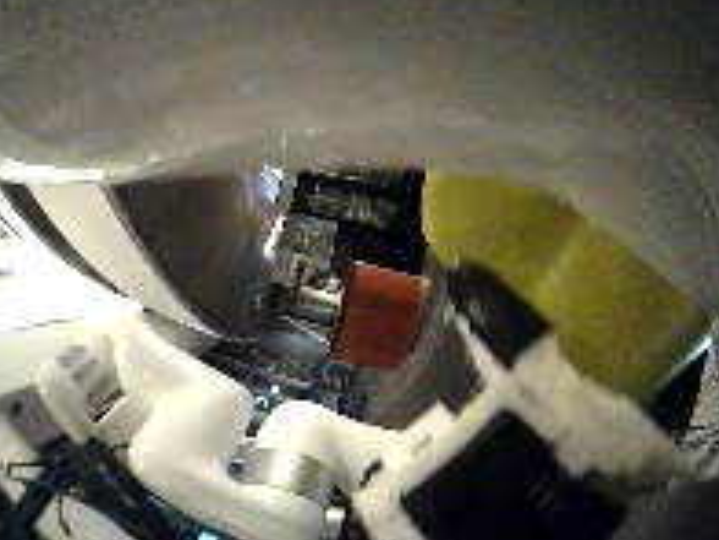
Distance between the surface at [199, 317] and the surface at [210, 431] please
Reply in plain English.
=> Around 3.08 m.
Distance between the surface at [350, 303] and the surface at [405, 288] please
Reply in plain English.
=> Around 0.56 m.
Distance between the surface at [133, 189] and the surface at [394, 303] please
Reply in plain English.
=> Around 2.47 m.
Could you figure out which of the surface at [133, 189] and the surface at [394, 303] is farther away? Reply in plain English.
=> The surface at [394, 303], I'd say.
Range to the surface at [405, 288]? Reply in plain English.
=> The surface at [405, 288] sits about 2.81 m away.
